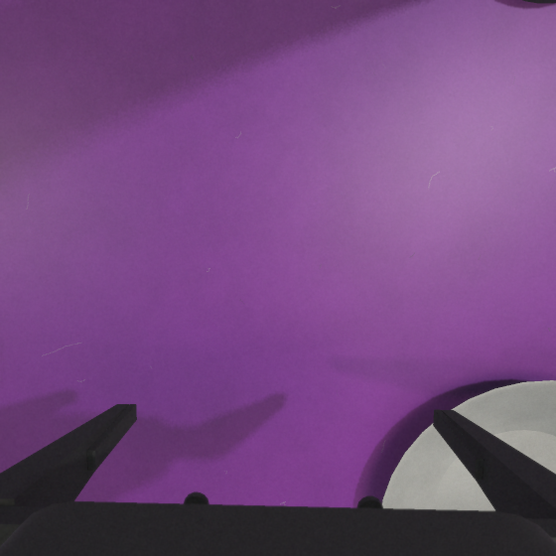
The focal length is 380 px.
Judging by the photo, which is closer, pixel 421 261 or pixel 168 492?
pixel 421 261

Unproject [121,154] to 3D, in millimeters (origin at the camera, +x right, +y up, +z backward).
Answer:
(-88, 69, -215)

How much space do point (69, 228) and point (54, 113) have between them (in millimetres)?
63

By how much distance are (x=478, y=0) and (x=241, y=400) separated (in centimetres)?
25.9

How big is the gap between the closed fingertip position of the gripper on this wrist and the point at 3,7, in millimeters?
252

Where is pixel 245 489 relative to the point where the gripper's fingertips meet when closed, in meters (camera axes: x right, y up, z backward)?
(-0.023, -0.086, -0.105)

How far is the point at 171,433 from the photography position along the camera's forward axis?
241 millimetres

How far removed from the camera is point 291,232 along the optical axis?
222 millimetres

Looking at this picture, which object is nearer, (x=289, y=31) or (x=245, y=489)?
(x=289, y=31)

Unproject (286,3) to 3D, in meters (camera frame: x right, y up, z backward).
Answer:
(0.004, 0.146, -0.203)

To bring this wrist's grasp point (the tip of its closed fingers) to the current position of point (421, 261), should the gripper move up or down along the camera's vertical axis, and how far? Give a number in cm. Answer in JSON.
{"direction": "up", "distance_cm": 6.0}

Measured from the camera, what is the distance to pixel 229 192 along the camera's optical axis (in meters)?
0.218

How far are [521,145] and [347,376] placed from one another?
16.5 centimetres

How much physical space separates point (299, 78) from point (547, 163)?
147mm

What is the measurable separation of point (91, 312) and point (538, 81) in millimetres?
284

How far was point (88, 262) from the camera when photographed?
225mm

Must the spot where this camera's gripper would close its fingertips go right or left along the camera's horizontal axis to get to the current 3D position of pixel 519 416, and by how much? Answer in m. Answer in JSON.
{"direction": "right", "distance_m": 0.142}

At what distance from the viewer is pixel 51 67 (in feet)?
0.684

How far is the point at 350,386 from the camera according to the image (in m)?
0.236

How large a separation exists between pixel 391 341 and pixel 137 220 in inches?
6.53

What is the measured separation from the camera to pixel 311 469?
24.5 centimetres

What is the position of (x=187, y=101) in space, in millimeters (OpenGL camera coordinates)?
(-50, 97, -211)

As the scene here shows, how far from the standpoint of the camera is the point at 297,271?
0.739 ft

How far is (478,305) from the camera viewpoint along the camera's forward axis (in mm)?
228
